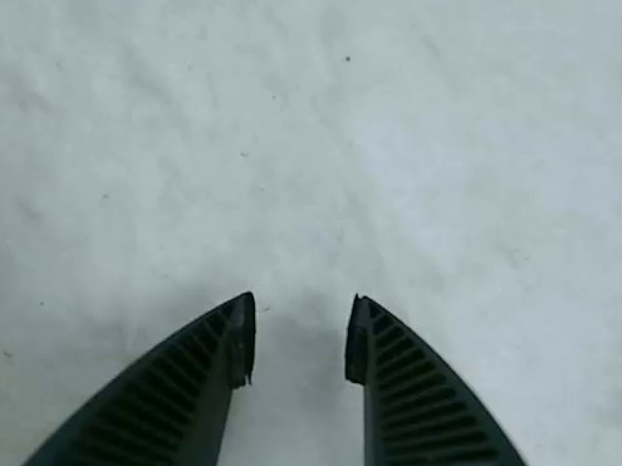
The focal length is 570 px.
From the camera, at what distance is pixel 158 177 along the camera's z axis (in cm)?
14.7

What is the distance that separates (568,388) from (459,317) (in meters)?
0.031

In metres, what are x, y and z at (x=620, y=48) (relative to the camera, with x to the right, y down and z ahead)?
(0.078, -0.047, 0.151)

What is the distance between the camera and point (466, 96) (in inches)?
5.89

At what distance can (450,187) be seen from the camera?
0.483 feet

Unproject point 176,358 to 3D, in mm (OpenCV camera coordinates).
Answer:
(-26, 24, 107)

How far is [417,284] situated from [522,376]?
3.3 cm

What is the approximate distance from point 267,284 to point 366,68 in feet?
0.201

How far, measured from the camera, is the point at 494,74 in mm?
150

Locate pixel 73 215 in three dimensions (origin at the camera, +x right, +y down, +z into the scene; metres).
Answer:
(-0.062, -0.005, 0.145)

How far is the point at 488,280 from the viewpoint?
14.5cm

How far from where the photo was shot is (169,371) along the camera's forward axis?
10.4 cm

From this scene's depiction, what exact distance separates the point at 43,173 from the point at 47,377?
53 millimetres

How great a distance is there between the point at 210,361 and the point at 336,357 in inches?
1.71

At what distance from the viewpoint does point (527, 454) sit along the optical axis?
14.1 centimetres

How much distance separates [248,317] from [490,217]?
2.62 inches

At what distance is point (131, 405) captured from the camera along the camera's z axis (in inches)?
3.70

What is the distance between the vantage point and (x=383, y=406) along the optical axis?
0.326ft
